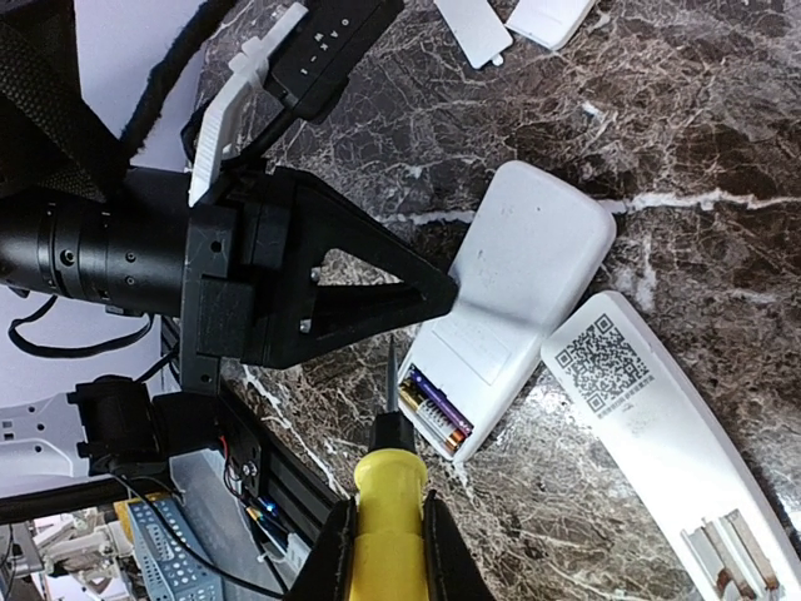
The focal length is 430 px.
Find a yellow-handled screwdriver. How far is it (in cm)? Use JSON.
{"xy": [391, 475], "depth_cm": 9.2}
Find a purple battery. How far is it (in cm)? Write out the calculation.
Pixel: (416, 374)
Opposite edges: (410, 368), (471, 431)
Apparent size = sqrt((471 - 410)**2 + (431 - 368)**2) = 88 px
Actual size ~ 4.1 cm
Depth = focal length * actual size / apparent size = 430 * 4.1 / 88 = 20.0 cm
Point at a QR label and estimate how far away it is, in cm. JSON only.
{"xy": [607, 372], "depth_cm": 13.1}
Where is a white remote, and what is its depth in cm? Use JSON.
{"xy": [655, 425], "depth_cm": 11.9}
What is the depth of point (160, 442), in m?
0.338
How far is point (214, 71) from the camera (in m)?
0.394
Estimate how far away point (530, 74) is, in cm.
16.2
